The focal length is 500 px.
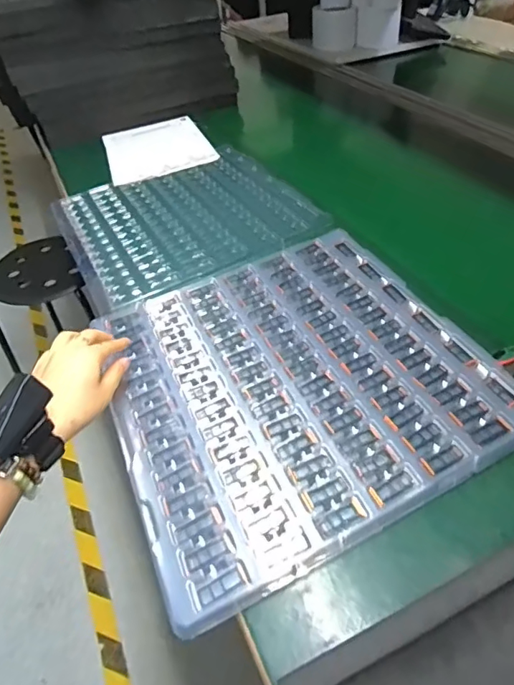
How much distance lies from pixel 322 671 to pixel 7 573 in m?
1.143

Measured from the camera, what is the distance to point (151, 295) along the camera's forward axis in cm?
70.9

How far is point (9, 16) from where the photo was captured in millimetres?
942

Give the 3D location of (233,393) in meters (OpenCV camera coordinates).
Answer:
(-0.025, 0.054, 0.555)

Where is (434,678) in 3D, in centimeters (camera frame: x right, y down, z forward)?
(12.2, 22.8, 36.3)

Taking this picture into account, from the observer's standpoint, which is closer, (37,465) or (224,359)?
(37,465)

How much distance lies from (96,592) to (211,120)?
1.171 metres

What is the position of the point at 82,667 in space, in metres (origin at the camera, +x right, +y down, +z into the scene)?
(-0.358, 0.661, 1.123)

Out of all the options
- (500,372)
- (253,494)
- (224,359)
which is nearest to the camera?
(253,494)

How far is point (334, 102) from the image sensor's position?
65.71 inches

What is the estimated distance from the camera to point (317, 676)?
0.362 meters

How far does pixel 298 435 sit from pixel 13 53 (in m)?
1.007

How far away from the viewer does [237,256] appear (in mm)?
766

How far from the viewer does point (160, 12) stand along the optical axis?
3.280ft

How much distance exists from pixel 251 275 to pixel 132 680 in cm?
88.7

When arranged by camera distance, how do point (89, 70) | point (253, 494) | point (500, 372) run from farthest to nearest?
point (89, 70) → point (500, 372) → point (253, 494)

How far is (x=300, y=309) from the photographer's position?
0.636 metres

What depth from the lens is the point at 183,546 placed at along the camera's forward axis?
0.449 metres

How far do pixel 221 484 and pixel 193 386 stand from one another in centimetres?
12.6

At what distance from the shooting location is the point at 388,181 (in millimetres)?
1724

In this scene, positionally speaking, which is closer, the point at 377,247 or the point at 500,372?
the point at 500,372

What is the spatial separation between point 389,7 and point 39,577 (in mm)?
1824

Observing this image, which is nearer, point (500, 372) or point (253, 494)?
point (253, 494)
